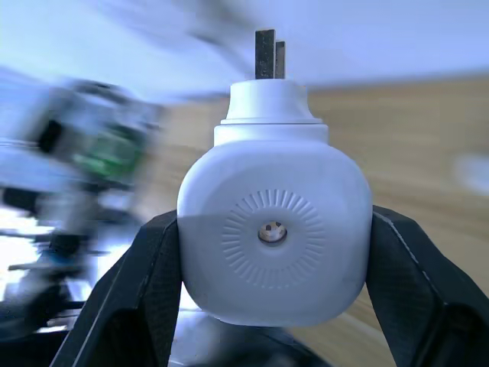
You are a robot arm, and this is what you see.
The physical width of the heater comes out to 5.1 centimetres.
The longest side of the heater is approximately 9.0 centimetres.
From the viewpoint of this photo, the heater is 9.0 centimetres away.
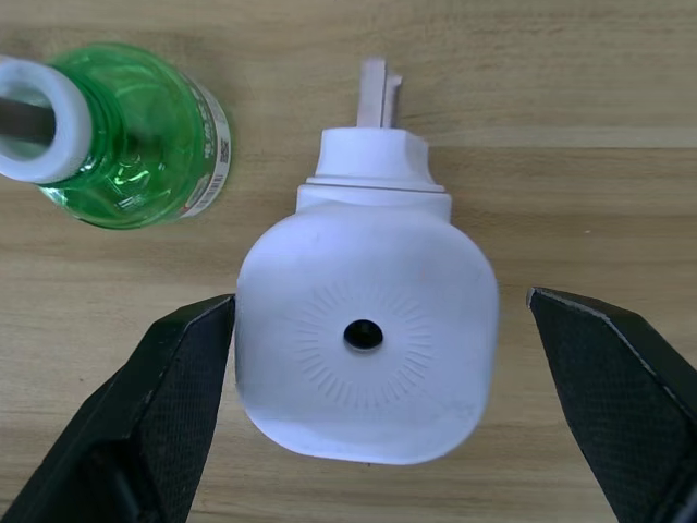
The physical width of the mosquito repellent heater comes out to 5.0 centimetres.
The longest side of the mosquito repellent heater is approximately 10.0 centimetres.
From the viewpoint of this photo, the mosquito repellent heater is 8.9 centimetres away.
